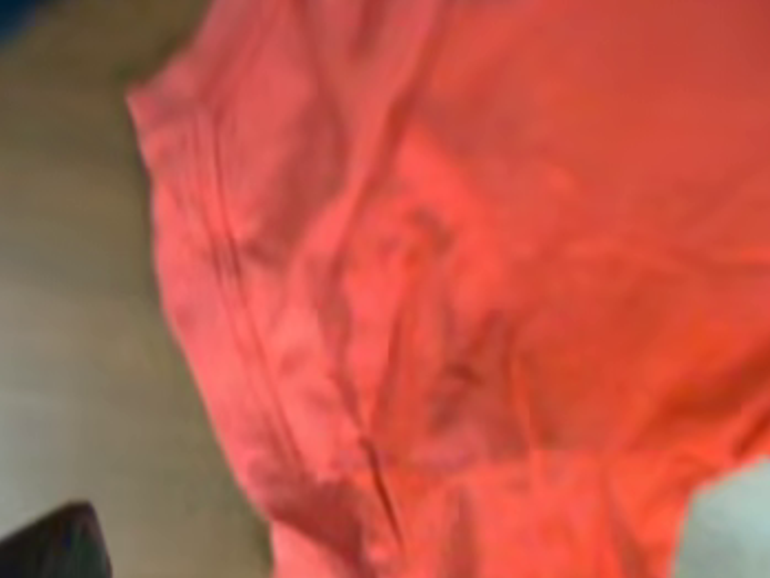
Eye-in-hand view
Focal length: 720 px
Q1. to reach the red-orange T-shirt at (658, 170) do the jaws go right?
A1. Yes

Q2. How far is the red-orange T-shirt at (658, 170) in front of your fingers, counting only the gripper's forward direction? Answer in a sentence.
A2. In the pointing direction, the distance still to close between the jaws and the red-orange T-shirt at (658, 170) is 22.7 cm.

